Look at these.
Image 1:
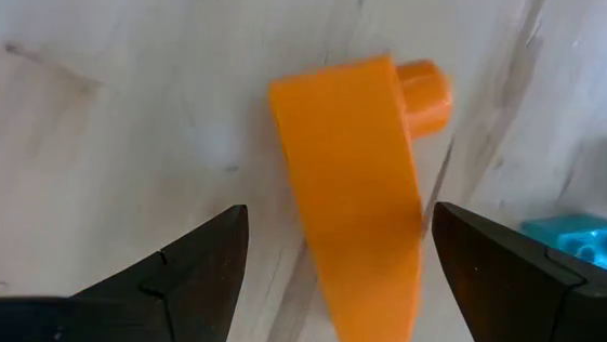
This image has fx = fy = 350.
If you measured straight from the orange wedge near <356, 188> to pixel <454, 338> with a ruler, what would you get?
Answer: Approximately 0.09 m
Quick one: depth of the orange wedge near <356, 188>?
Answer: Approximately 0.10 m
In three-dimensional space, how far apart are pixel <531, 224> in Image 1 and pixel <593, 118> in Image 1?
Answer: Approximately 0.05 m
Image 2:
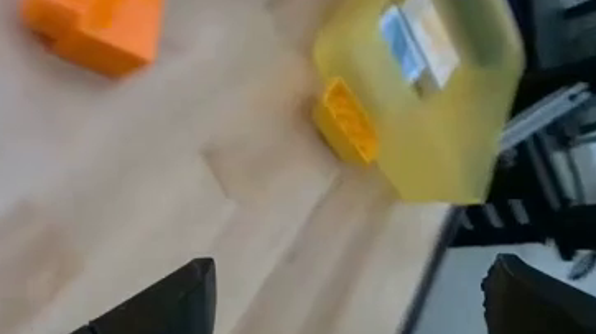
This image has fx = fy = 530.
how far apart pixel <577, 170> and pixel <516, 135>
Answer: Approximately 0.27 m
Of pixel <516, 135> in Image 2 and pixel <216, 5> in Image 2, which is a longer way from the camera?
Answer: Pixel <516, 135> in Image 2
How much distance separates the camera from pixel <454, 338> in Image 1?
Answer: Approximately 0.15 m
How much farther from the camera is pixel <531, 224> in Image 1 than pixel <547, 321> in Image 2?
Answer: 0.06 m
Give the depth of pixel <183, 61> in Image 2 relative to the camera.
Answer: Approximately 0.32 m
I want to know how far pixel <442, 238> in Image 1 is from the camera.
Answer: Approximately 0.10 m
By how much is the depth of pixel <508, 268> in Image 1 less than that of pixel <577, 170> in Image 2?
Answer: 0.75 m
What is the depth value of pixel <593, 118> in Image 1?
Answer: Approximately 0.14 m
